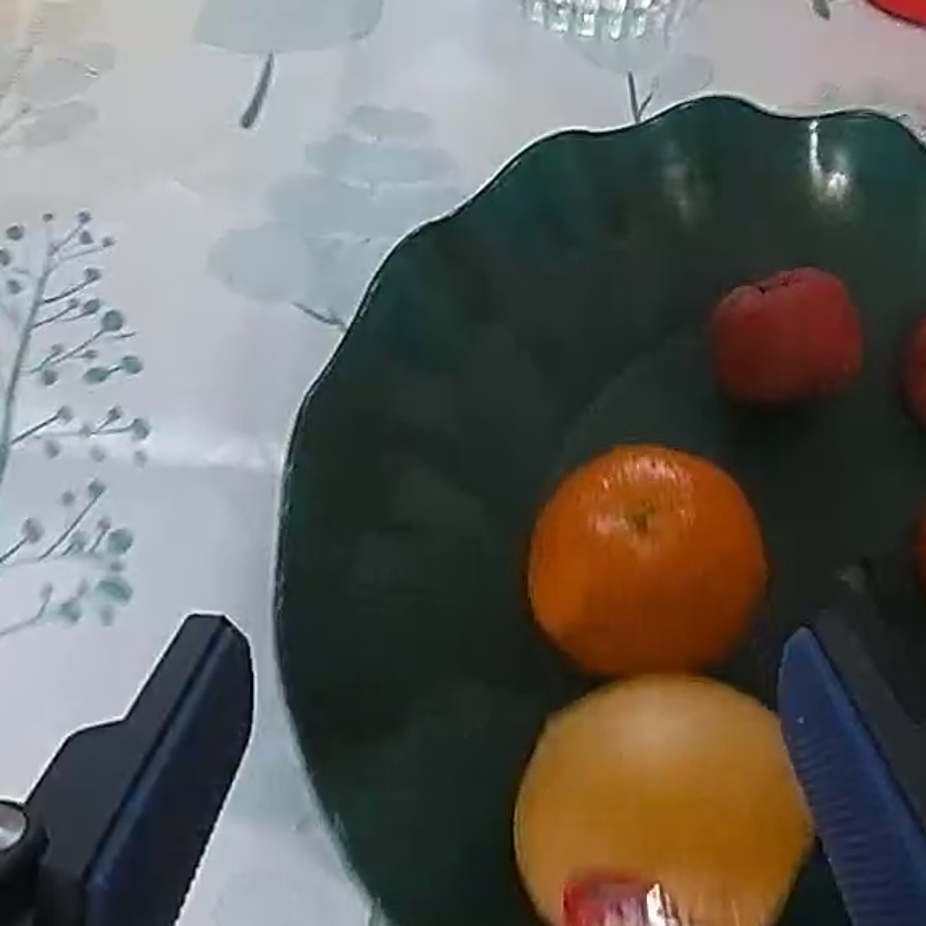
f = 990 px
Give me the depth of the small red fruit at (783, 342).

20.8 centimetres or so.

narrower than 1.8 centimetres, the small red fruit at (783, 342)?

No

What is the depth value of the dark green plate?

I'd say 22.9 centimetres.

